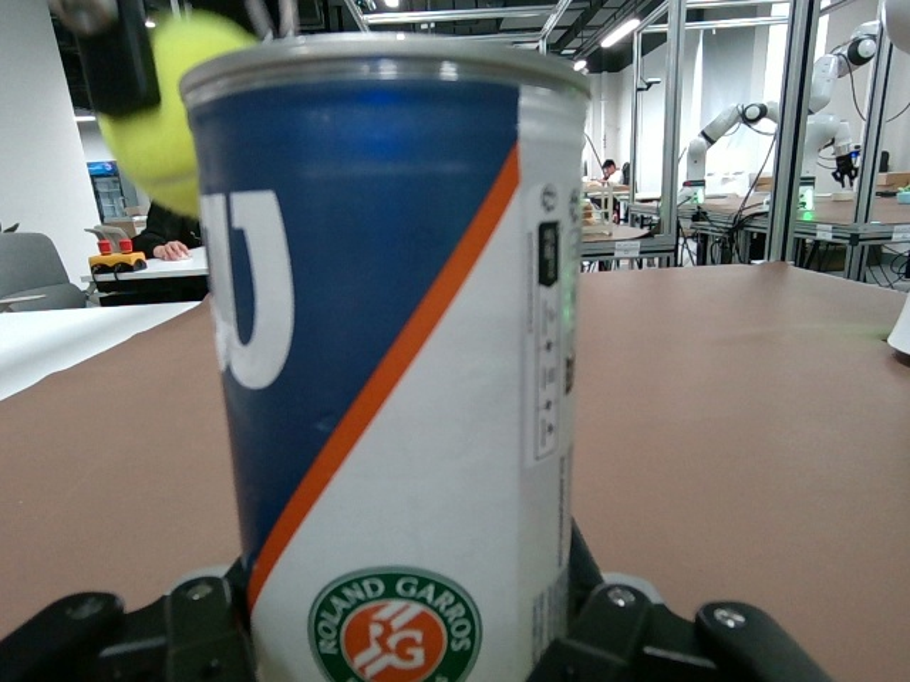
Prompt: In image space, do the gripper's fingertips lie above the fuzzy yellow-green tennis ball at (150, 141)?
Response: no

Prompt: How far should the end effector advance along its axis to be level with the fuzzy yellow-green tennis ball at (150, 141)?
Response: 34 mm

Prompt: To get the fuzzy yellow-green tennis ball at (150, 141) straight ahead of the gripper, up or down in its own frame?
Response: up

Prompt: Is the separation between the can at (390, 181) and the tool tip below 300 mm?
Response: yes

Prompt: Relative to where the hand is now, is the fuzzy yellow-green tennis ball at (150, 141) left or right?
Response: left

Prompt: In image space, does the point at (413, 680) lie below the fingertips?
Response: yes

